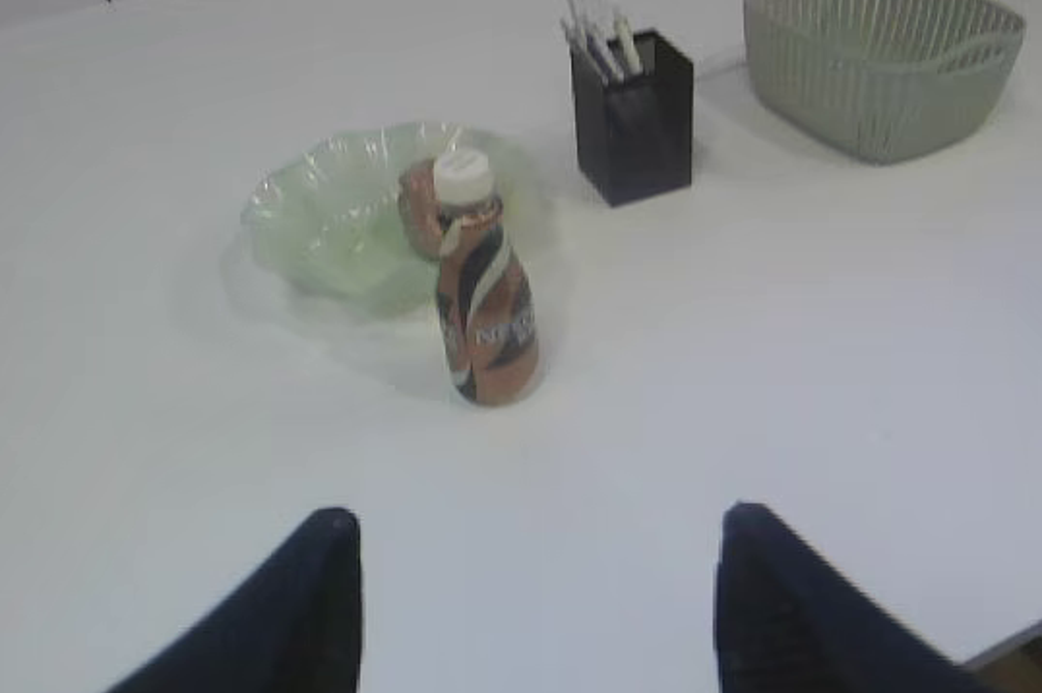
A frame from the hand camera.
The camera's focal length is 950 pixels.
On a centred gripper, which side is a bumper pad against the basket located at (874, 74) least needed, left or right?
left

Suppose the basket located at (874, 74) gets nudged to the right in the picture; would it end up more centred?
no

